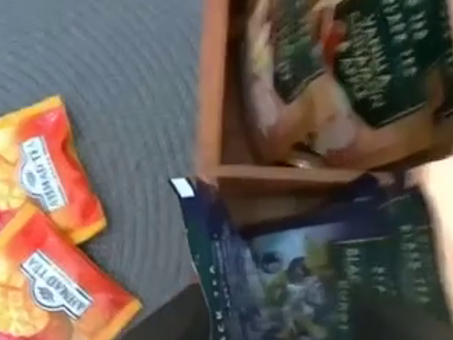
Query: gripper-frame offset to the orange-yellow tea sachet near (7, 165)? Tell me briefly.
Result: 11.0 cm to the left, 1.3 cm up and 9.3 cm forward in the gripper frame.
Query: Can you tell me the distance from the gripper's fingers to the small printed logo near (59, 294)? Tell me briefly.
Result: approx 11.5 cm
